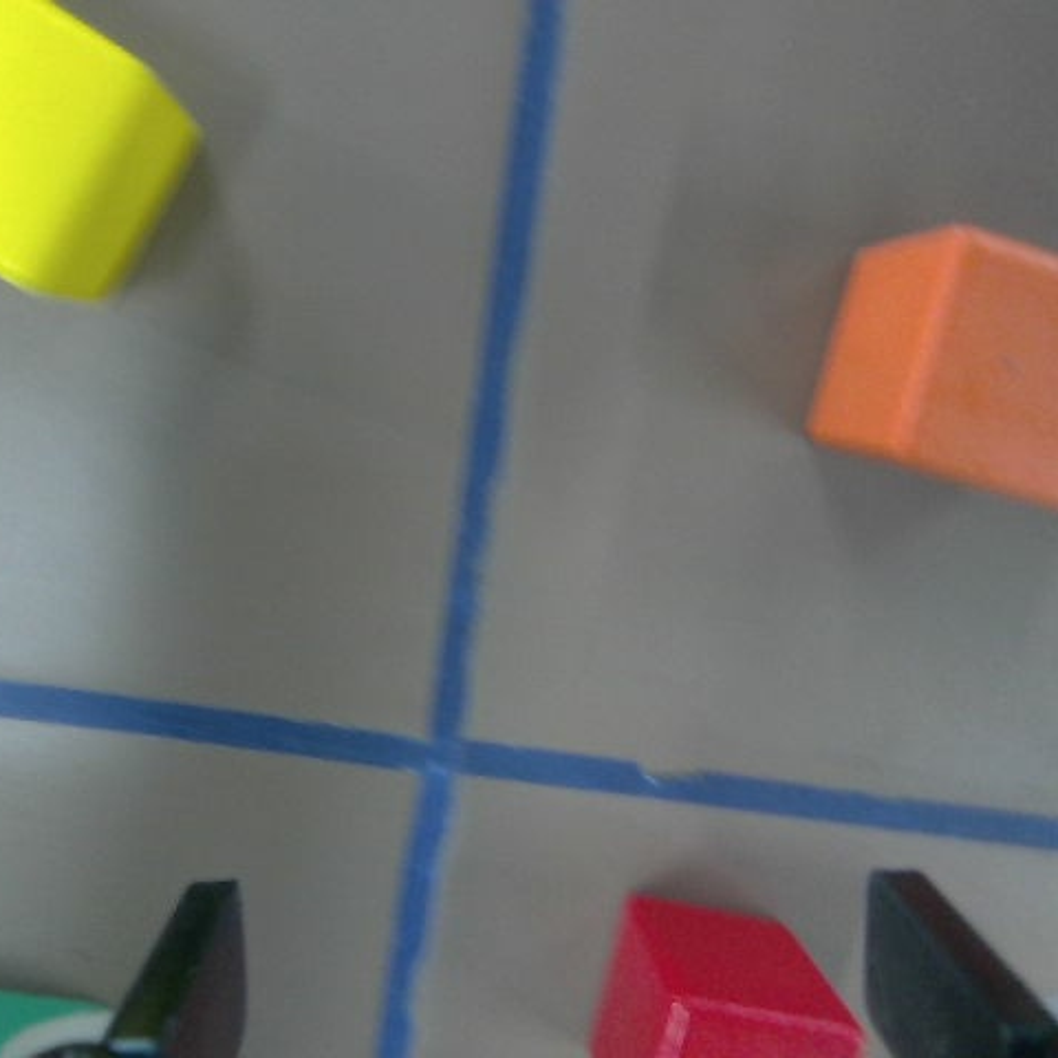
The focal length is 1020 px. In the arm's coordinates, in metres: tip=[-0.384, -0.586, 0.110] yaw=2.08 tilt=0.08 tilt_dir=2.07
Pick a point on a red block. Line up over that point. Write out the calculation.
Red block: at (708, 981)
Spot straight below the gripper: (481, 700)
Gap right in the picture ≈ 0.052 m
Gap up in the picture ≈ -0.063 m
Picture right, in the arm's axes = (cos(yaw), sin(yaw)) = (cos(2.08), sin(2.08)) = (-0.487, 0.873)
Picture up, in the arm's axes = (-sin(yaw), cos(yaw)) = (-0.873, -0.487)
Move = gap right × picture right + gap up × picture up = 0.052 × (-0.487, 0.873) + (-0.063) × (-0.873, -0.487) = (0.030, 0.076) m
New position = tip + move = (-0.384, -0.586) + (0.030, 0.076) = (-0.354, -0.510) m
Distance to move = √(0.030² + 0.076²) = 0.082 m
Lined up to begin with (within 0.02 m)? 0.082 ≥ 0.02, so no
